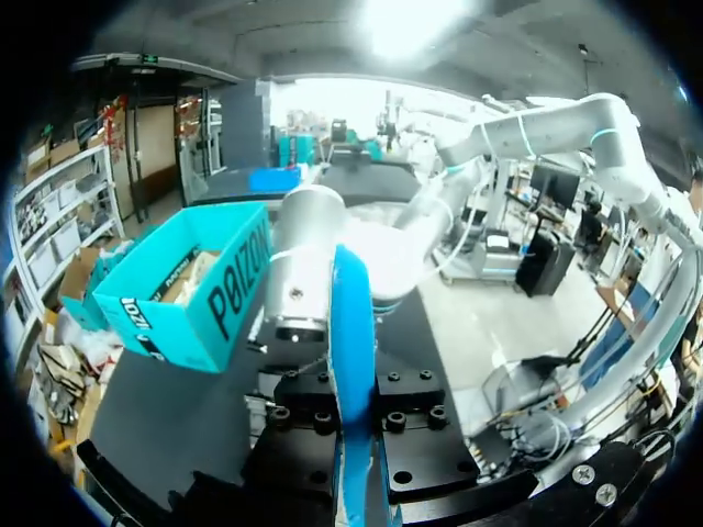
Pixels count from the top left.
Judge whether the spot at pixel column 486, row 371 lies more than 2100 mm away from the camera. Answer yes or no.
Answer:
No
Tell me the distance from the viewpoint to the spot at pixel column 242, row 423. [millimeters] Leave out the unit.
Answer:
254
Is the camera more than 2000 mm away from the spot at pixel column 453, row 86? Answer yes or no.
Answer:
Yes
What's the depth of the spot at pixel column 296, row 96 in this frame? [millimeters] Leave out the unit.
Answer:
4610
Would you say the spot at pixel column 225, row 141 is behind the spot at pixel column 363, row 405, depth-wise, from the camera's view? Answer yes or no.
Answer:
Yes
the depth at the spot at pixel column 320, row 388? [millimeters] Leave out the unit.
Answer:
84
